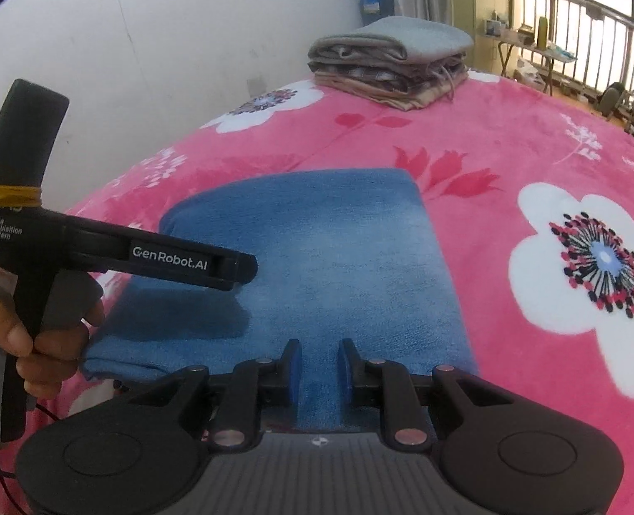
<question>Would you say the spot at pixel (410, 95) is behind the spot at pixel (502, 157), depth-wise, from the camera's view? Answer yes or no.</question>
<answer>Yes.</answer>
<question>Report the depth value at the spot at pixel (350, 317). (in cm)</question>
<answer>17.6cm.</answer>
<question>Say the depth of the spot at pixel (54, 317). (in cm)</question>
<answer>12.2cm.</answer>
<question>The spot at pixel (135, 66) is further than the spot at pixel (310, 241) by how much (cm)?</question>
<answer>62.8cm.</answer>
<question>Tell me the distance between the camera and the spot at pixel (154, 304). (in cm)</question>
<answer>15.7cm.</answer>
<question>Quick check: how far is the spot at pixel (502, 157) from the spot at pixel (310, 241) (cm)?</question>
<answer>28.9cm.</answer>
